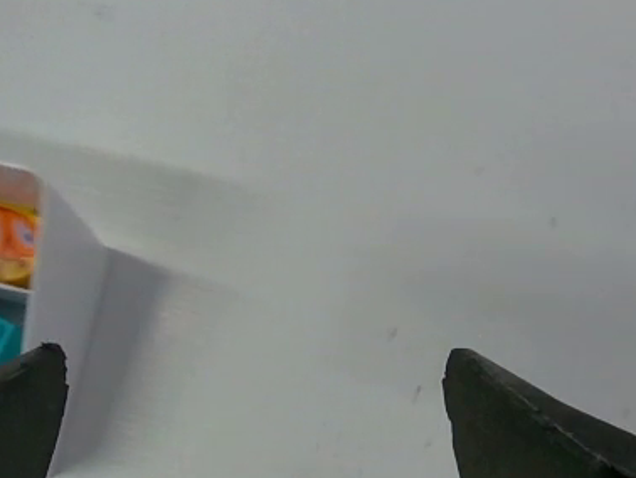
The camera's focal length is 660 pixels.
The depth of the tray seen at column 68, row 320 is 327 millimeters.
The picture puts point column 344, row 268 at a depth of 397 millimeters.
From the camera's viewpoint, the closer of point column 4, row 357 and point column 429, row 212 is point column 4, row 357.
From where the picture was taken, point column 212, row 236 is about 398 millimeters away.
Between the tray seen at column 68, row 320 and point column 429, row 212, the distance is 218 millimeters.
Along the camera's viewing axis, point column 201, row 295 is 389 millimeters out.
In this image, the depth of point column 172, row 64 is roughly 423 millimeters.
Judging by eye, point column 340, row 59 is 428 millimeters from the camera.
